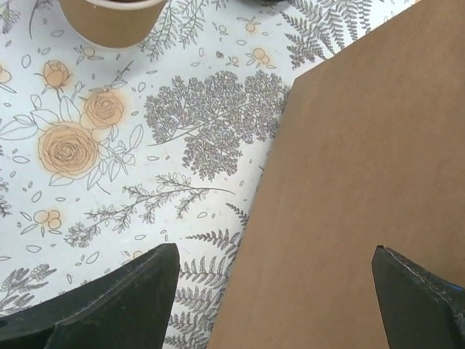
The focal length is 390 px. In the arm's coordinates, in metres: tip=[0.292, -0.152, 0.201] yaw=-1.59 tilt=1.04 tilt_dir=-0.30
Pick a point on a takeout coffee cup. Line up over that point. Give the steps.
Takeout coffee cup: pixel (117, 24)
Going straight down, the gripper lands at: (182, 251)
Error right in the image ≈ -0.058 m
Error up in the image ≈ 0.144 m
Image right, in the arm's axes = (cos(yaw), sin(yaw)) = (cos(-1.59), sin(-1.59)) = (-0.019, -1.000)
Image up, in the arm's axes = (-sin(yaw), cos(yaw)) = (1.000, -0.019)
Move = error right × image right + error up × image up = -0.058 × (-0.019, -1.000) + 0.144 × (1.000, -0.019) = (0.145, 0.055) m
Goal = tip + move = (0.292, -0.152) + (0.145, 0.055) = (0.437, -0.097) m
Length of the move = √(0.145² + 0.055²) = 0.155 m
Lined up already (within 0.02 m)? 0.155 ≥ 0.02, so no
